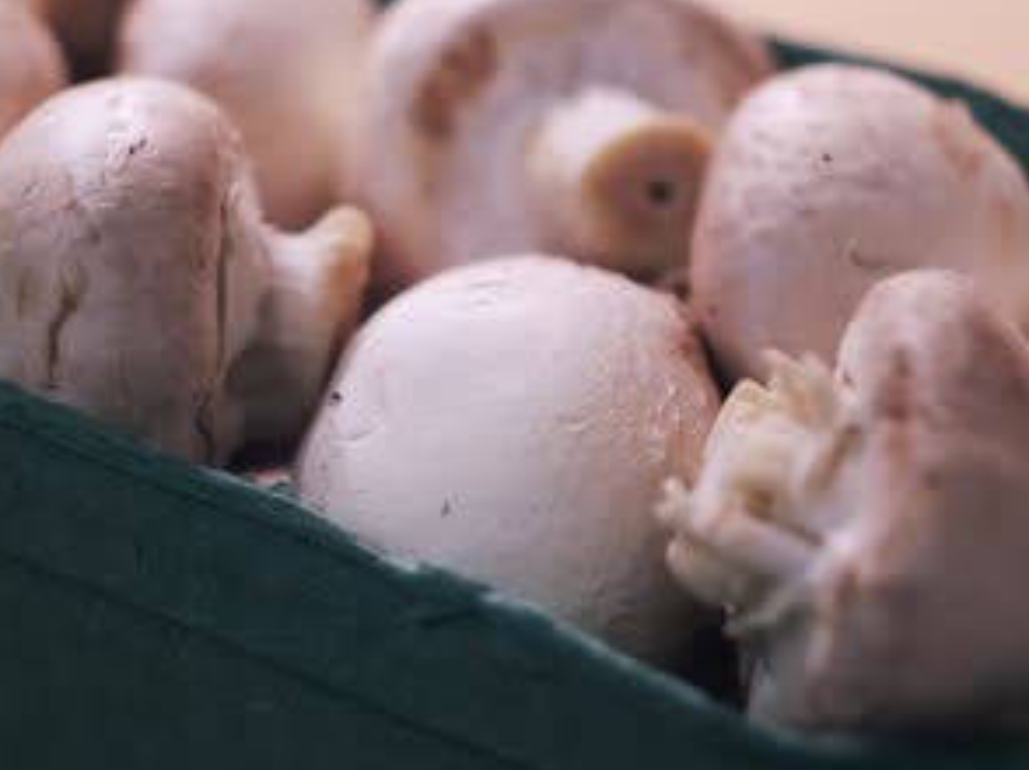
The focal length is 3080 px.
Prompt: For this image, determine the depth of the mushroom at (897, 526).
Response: about 11.4 inches

